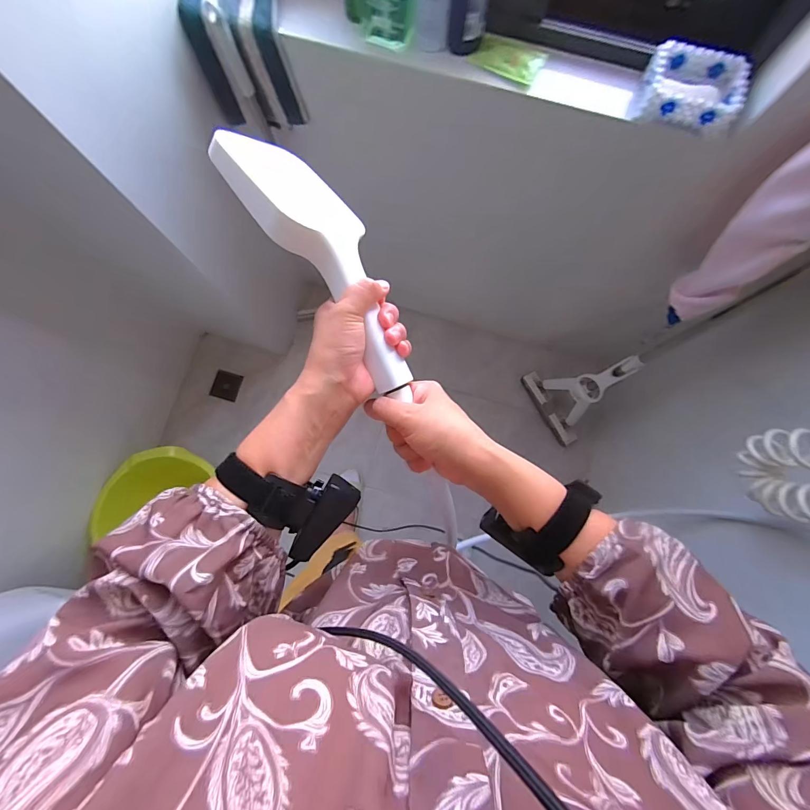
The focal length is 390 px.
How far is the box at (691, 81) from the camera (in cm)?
54.4
